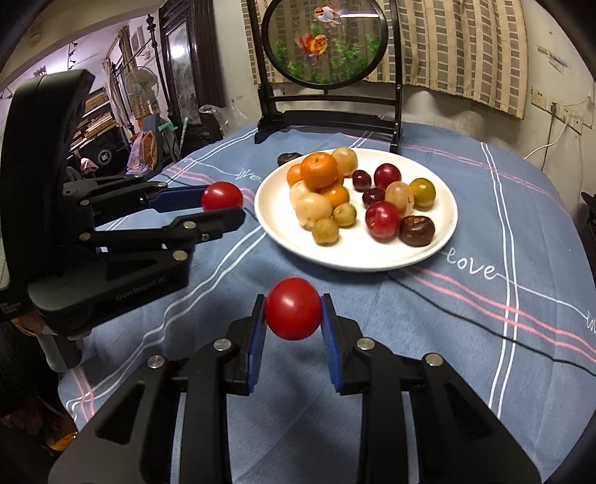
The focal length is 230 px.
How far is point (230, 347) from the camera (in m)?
0.07
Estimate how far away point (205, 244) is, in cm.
27.6
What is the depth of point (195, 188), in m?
0.16
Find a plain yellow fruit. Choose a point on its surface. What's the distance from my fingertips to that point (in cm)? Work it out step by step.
Where the fingertips would meet: at (297, 306), depth ≈ 12.9 cm
Plain yellow fruit: at (313, 207), depth ≈ 24.1 cm
Forward = object depth - fingertip depth = 24.1 - 12.9 = 11.2 cm
Right of the fingertips ≈ 1.8 cm
Down from the fingertips ≈ -7.4 cm
Distance = √(forward² + right² + down²) = √(11.2² + 1.8² + (-7.4)²) = 13.5 cm
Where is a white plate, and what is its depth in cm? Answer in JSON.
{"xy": [357, 252], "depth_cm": 22.9}
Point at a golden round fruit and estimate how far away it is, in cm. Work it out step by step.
Position in the image: (326, 231)
Opposite edges: (311, 231), (338, 231)
Span in pixels = 338 - 311 = 27 px
True span ≈ 2.8 cm
Depth = focal length × true span / span in pixels = 230 × 2.8 / 27 = 23.9 cm
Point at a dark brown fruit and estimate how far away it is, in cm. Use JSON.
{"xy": [417, 231], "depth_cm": 21.0}
